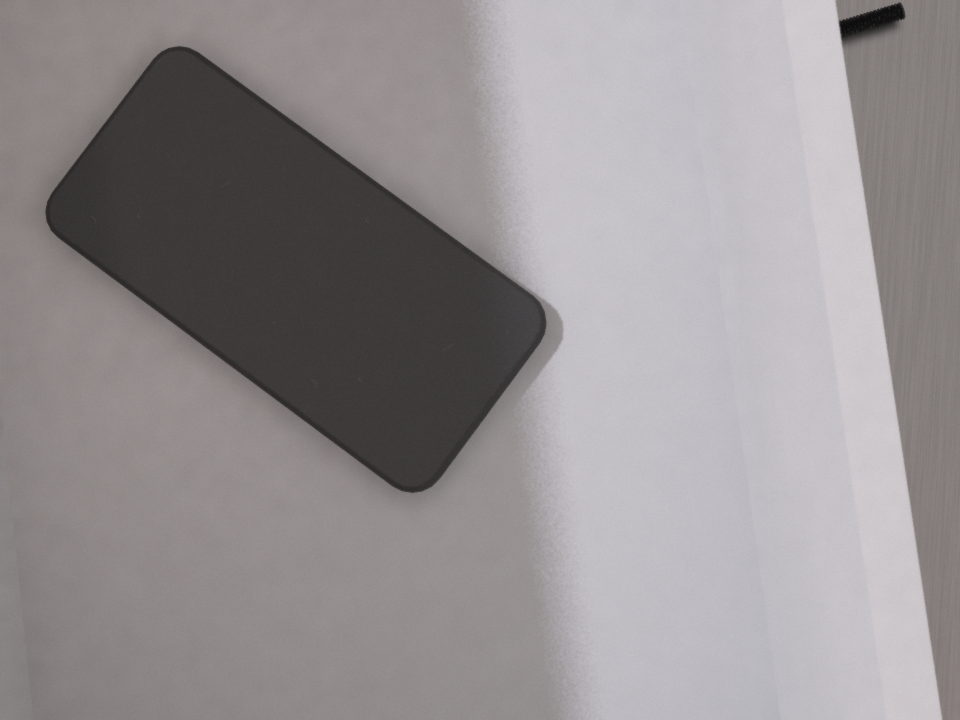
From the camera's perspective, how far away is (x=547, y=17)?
2.104 ft

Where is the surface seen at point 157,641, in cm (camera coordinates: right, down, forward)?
(-10.4, 9.1, 62.7)

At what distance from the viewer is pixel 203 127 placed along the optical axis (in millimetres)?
634

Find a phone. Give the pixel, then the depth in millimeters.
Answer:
[296, 269], 628 millimeters

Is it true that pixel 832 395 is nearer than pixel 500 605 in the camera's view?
Yes

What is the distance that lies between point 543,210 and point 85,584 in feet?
0.629

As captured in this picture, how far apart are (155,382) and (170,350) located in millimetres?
12

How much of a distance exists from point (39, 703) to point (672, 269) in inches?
9.75

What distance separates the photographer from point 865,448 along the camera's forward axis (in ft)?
1.339

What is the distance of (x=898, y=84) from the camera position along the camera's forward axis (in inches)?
25.09

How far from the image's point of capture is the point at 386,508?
0.628m

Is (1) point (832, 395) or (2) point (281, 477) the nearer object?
(1) point (832, 395)

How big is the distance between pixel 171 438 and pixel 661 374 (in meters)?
0.160

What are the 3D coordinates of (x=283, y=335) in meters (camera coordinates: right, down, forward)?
(-0.063, -0.008, 0.626)

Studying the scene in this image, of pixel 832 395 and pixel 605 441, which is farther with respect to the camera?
pixel 605 441

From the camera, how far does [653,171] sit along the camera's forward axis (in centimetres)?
63.5

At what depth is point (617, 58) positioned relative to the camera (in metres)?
0.639

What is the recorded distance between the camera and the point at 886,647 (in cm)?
40.4
